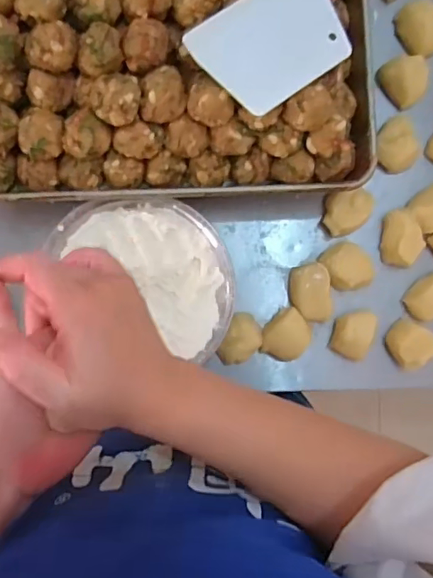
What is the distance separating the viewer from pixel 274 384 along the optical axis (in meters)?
0.682

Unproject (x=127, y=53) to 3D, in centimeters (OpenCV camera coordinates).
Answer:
(-7.8, -20.6, 47.0)

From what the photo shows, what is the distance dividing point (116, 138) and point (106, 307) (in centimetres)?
23.6

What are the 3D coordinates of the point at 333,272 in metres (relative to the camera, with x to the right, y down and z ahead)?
(0.121, -0.017, 0.566)

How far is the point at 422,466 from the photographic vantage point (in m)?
0.297

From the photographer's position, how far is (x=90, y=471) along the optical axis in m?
0.379

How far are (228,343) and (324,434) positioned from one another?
0.717 feet

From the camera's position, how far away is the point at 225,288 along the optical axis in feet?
1.746

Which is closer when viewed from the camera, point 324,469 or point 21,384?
point 21,384

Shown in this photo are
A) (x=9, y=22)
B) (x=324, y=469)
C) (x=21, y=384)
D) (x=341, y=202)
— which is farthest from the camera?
(x=341, y=202)

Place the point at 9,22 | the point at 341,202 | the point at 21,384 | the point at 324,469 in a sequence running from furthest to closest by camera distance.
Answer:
the point at 341,202 → the point at 9,22 → the point at 324,469 → the point at 21,384

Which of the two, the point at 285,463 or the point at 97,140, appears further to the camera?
the point at 97,140

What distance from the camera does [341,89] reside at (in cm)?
52.3

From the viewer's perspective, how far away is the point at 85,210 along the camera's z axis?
1.685ft

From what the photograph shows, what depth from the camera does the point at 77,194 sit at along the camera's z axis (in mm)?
495

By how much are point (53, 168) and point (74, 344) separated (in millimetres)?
268

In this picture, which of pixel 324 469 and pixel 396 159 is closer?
pixel 324 469

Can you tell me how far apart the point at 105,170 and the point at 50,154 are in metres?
0.053

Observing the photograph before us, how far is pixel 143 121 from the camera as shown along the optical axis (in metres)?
0.480

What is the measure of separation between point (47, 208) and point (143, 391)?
323 millimetres

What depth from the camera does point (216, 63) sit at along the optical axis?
0.465m

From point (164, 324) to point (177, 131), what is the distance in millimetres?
187

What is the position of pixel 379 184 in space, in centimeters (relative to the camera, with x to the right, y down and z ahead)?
(17.8, -11.4, 60.1)
